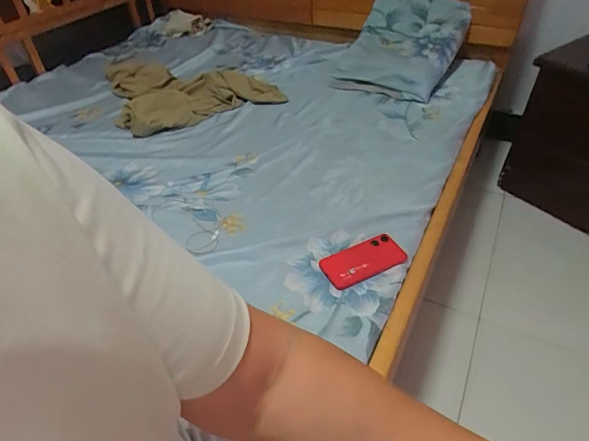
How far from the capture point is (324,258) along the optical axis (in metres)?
0.764

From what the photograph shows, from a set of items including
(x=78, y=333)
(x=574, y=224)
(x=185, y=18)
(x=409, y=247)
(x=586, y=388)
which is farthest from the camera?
(x=185, y=18)

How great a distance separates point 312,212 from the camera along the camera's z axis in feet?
2.877

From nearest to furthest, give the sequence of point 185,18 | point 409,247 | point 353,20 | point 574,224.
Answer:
point 409,247 → point 574,224 → point 353,20 → point 185,18

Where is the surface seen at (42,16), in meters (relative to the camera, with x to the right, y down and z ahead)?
(-0.899, -0.728, 1.448)

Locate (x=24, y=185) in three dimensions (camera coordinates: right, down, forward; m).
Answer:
(-0.109, -0.014, 0.164)

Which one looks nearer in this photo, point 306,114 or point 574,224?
point 306,114

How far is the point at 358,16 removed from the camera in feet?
5.161

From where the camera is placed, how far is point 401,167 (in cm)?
96.8

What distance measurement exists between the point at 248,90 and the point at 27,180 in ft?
4.036

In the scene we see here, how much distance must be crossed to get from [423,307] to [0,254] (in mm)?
1173

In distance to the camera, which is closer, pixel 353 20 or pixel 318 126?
pixel 318 126

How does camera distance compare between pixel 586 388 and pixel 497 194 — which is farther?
pixel 497 194

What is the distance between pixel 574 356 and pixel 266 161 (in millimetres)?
921

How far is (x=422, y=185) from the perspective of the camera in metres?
0.942

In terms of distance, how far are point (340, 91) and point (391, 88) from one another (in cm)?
18.4

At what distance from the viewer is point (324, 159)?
3.433 ft

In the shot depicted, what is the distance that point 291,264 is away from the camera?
0.771 metres

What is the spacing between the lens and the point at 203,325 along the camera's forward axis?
23.0 cm

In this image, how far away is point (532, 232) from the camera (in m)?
1.505

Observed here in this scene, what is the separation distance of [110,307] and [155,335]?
0.031 meters

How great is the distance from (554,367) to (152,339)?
117.1 centimetres

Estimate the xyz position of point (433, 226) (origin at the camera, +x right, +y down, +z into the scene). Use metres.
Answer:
(0.287, 0.012, 0.837)
